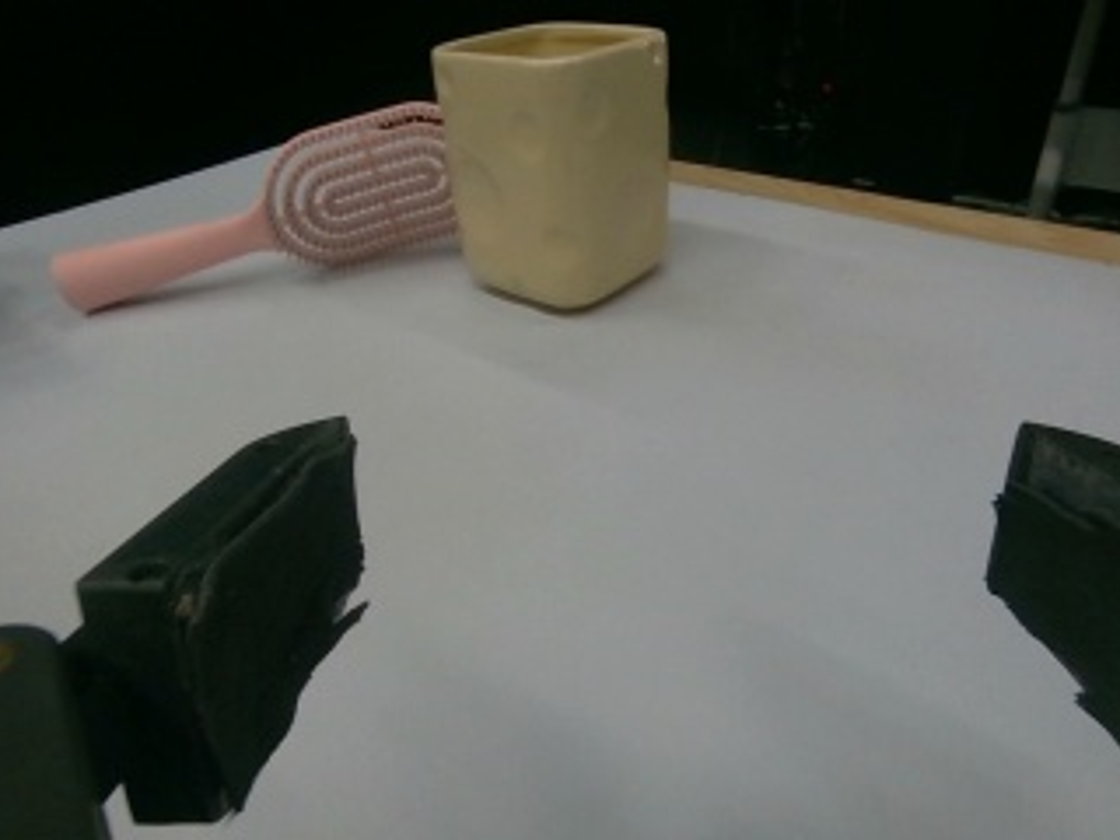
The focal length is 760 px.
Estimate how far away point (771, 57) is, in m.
1.752
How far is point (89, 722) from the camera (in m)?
0.063
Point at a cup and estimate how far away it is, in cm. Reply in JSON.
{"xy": [551, 85], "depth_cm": 29.0}
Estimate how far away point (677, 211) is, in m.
0.455
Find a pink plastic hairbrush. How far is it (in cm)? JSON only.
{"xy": [355, 201], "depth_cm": 39.3}
